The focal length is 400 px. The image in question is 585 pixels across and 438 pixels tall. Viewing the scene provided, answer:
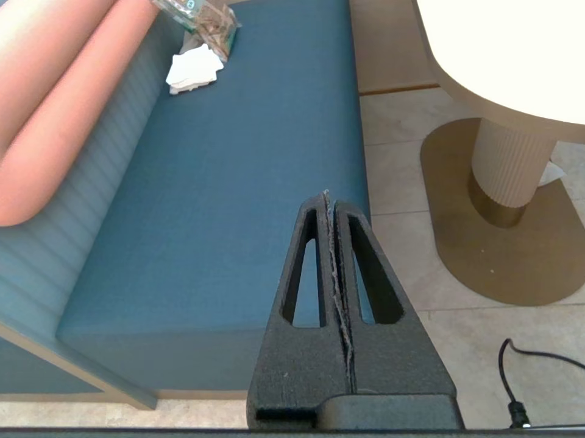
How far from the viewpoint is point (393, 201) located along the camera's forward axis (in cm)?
119.4

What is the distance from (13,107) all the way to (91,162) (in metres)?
0.202

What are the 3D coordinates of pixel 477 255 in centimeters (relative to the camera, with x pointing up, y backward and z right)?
(-9.7, -103.5, 48.3)

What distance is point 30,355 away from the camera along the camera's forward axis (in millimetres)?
736

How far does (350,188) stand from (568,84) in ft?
1.311

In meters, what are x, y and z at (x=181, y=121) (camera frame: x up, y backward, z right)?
(0.237, -0.965, -0.269)

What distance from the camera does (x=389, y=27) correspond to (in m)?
1.400

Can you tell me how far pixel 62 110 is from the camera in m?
0.684

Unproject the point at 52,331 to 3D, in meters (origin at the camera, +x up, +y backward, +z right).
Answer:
(-0.202, -0.703, -0.432)

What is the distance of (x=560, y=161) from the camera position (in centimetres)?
117.8

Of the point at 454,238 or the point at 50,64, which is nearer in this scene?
the point at 50,64

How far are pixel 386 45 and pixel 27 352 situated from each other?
55.66 inches

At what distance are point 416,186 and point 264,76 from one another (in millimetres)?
557

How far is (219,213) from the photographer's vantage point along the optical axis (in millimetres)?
749

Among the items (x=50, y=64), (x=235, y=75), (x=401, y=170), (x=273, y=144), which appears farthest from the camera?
(x=401, y=170)

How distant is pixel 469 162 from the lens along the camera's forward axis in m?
1.228

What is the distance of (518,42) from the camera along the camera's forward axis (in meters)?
0.410

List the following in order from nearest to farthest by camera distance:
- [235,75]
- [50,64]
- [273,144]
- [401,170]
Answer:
[50,64] → [273,144] → [235,75] → [401,170]

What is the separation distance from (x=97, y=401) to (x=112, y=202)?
53.8 centimetres

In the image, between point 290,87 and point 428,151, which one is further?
point 428,151

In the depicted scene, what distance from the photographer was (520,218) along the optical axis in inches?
42.47

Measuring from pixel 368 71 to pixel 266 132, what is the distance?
845 mm
